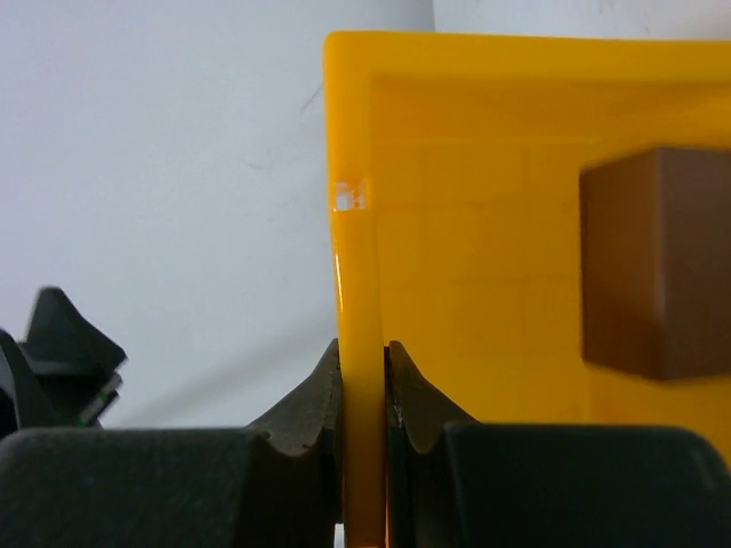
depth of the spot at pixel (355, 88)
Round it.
Around 4in.
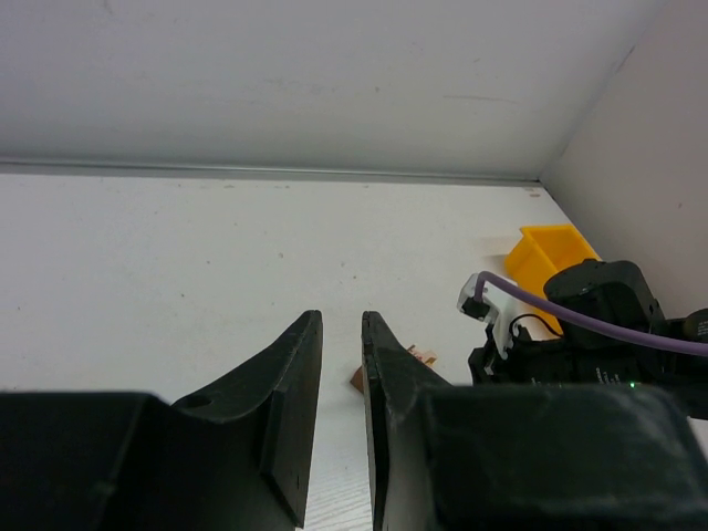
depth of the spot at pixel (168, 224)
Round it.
Around 23in.
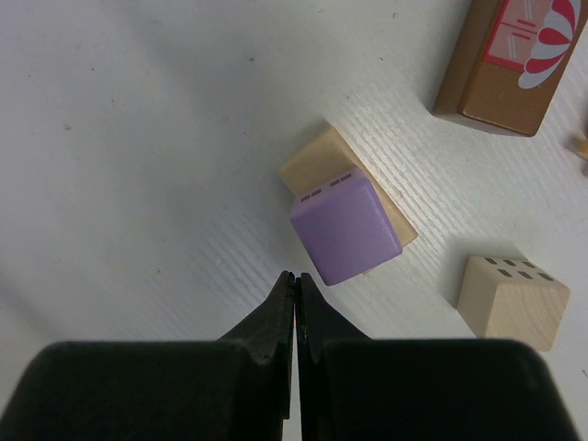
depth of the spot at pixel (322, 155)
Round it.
Around 6in.
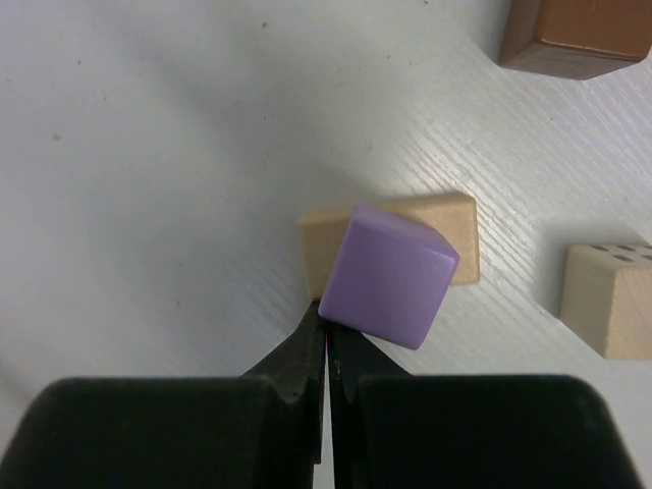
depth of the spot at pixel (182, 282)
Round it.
Around 6in.
